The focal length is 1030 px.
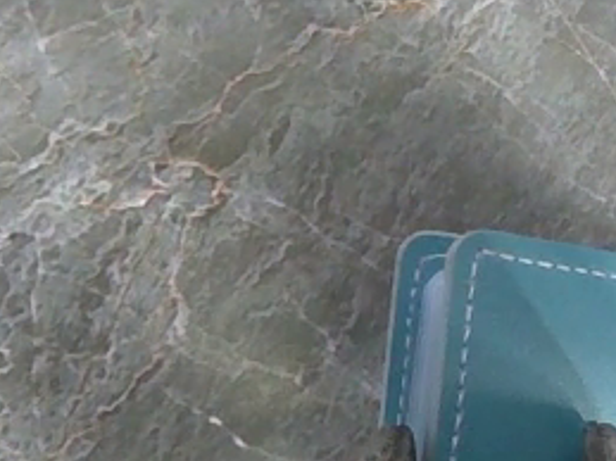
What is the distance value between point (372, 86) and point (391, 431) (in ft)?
0.182

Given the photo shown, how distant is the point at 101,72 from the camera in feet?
0.508

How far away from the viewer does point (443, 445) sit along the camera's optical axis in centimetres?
13.8

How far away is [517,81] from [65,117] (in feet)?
0.230

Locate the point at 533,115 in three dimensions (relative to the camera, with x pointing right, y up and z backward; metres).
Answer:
(0.038, 0.019, -0.170)

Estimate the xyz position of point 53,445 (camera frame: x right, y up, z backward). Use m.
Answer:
(-0.034, -0.030, -0.149)

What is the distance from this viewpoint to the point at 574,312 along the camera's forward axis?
14.3 cm

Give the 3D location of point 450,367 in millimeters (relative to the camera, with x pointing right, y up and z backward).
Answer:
(20, -19, -139)

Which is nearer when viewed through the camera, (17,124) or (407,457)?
(407,457)

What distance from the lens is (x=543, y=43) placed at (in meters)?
0.172

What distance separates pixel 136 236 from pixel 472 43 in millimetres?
61

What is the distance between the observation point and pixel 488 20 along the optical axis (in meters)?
0.170

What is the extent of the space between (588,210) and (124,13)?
3.10 inches

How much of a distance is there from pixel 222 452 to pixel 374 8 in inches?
2.84

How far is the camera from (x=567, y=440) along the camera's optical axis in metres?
0.141

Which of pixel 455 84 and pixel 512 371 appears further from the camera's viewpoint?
pixel 455 84

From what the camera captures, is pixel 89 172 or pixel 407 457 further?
pixel 89 172

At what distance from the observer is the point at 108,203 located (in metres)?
0.153

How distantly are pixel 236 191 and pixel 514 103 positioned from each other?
4.8 cm

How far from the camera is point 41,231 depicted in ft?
0.495

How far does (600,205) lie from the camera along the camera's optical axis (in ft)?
0.564
